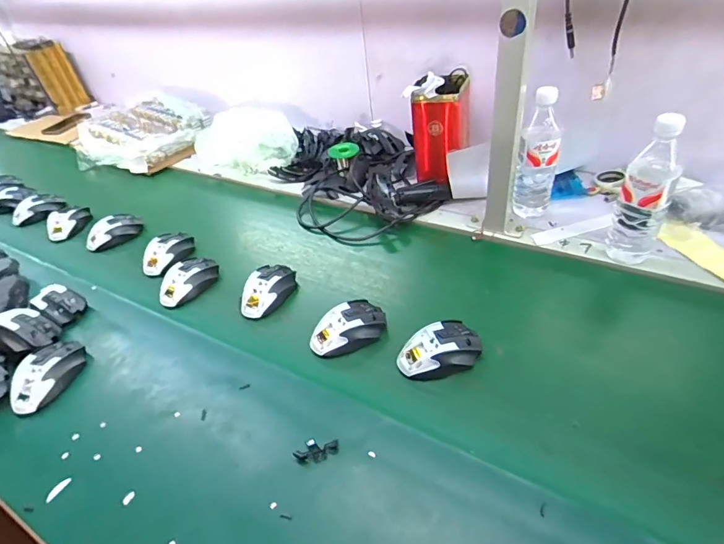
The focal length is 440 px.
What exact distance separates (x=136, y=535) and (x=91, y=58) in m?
1.65

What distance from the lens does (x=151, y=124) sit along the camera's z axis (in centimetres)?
120.4

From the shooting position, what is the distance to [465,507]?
46.1 centimetres

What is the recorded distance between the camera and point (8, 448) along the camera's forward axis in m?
0.57

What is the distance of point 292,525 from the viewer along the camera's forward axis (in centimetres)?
45.9

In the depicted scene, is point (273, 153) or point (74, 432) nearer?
point (74, 432)

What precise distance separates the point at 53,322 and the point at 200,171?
1.854 feet

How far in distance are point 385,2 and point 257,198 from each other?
50.2cm

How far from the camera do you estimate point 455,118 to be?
32.38 inches

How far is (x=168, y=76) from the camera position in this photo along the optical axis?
1.44 m

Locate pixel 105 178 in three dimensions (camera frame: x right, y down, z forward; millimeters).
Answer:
(-688, -250, 1176)

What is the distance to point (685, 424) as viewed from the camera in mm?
546

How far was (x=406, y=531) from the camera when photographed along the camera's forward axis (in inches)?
17.72

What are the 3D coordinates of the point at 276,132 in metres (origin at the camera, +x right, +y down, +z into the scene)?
(-0.213, -0.348, 1.098)

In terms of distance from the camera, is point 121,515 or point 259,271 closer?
point 121,515

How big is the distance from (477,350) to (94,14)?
162.7 cm

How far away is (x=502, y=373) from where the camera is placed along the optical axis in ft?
1.96

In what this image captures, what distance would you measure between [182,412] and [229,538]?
0.18m

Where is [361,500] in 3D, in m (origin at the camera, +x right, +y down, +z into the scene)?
(0.000, 0.246, 0.472)

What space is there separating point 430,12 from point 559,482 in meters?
0.83

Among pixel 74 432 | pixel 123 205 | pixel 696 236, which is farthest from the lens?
pixel 123 205

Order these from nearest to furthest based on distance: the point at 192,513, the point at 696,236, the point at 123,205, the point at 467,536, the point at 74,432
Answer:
1. the point at 467,536
2. the point at 192,513
3. the point at 74,432
4. the point at 696,236
5. the point at 123,205

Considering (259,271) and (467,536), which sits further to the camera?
(259,271)
